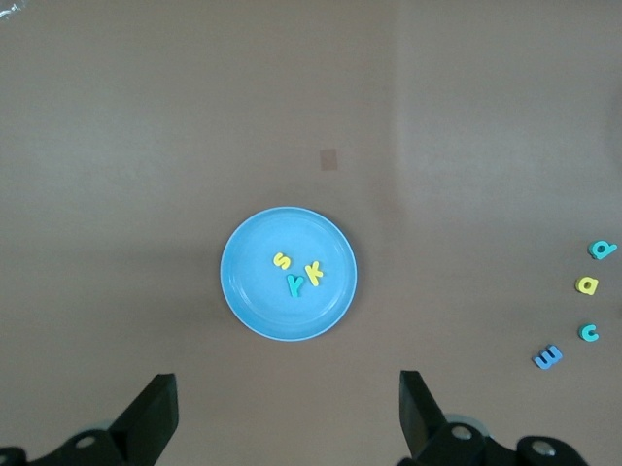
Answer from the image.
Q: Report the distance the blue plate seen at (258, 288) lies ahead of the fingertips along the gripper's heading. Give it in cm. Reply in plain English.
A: 40 centimeters ahead.
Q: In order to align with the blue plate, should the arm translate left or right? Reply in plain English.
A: I'm going with left.
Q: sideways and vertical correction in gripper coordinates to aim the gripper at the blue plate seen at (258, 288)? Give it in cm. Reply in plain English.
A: Move the gripper 7 centimeters to the left and 5 centimeters down.
